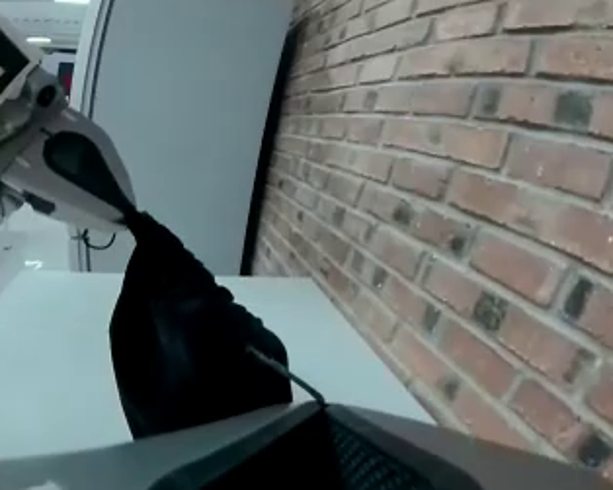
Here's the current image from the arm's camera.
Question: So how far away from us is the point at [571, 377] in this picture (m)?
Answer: It's about 0.202 meters away.

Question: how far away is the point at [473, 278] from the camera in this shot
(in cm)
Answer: It's about 31.8 centimeters away.

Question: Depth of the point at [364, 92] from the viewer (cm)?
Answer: 53.9 centimeters or so.

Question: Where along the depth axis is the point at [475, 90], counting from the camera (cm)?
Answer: It's roughly 32.1 centimeters from the lens.

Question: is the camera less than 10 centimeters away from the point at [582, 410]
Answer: No

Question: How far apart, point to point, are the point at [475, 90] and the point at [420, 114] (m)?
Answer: roughly 0.097 meters

